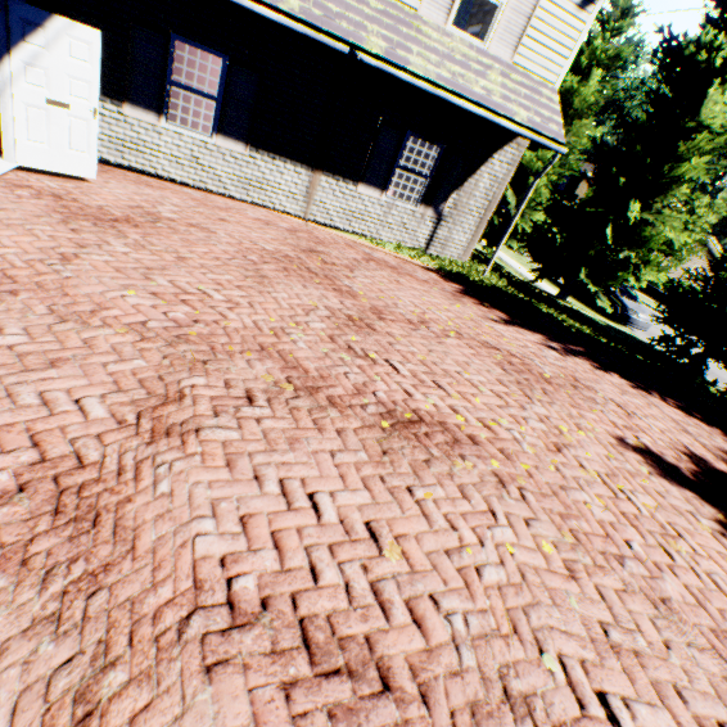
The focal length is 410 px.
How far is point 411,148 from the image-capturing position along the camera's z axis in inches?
527

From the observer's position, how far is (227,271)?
597cm

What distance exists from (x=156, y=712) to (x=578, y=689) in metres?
2.34

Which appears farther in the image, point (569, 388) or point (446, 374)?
point (569, 388)

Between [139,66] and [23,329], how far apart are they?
664cm

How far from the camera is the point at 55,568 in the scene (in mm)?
2117

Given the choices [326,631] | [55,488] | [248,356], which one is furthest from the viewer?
[248,356]

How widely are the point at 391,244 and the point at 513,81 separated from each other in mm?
4322

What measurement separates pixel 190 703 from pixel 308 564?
892mm

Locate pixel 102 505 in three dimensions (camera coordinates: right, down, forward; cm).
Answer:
(-161, 87, 248)

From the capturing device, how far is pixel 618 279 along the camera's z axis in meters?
14.1

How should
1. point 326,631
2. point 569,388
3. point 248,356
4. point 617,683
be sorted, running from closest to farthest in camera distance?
1. point 326,631
2. point 617,683
3. point 248,356
4. point 569,388

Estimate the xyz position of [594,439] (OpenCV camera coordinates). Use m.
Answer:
(2.86, 0.95, 5.28)

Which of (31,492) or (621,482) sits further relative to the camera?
(621,482)

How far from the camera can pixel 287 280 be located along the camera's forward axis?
6395 millimetres

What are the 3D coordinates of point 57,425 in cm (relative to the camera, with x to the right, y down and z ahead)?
(-219, 44, 285)

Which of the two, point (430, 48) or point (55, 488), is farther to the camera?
point (430, 48)

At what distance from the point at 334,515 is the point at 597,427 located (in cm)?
427

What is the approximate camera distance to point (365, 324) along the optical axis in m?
5.91

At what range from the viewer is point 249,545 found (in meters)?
2.54

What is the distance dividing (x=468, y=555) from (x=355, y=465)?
41.8 inches

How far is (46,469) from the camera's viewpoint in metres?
2.56

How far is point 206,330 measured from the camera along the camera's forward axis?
4484 millimetres
